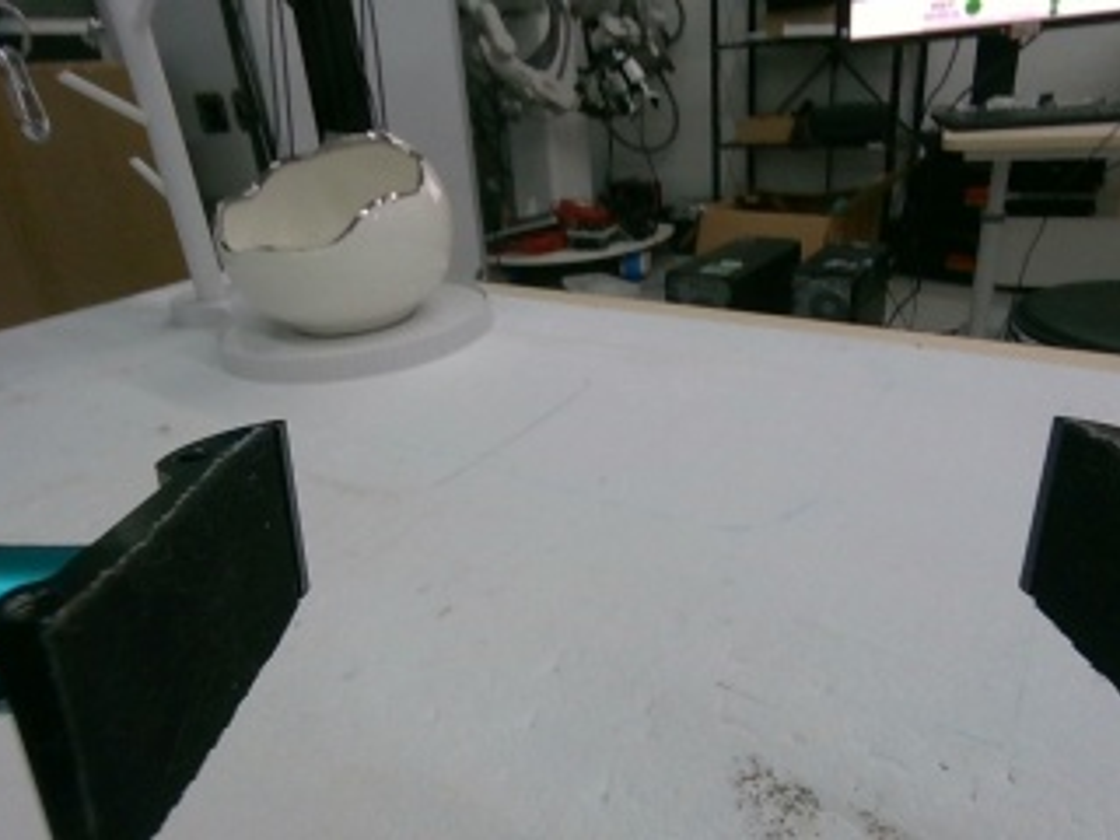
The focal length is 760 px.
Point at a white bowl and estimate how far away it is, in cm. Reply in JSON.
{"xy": [327, 278], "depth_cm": 40.5}
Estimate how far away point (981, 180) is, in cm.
248.3
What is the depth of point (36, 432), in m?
0.38
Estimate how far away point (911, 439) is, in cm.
30.1
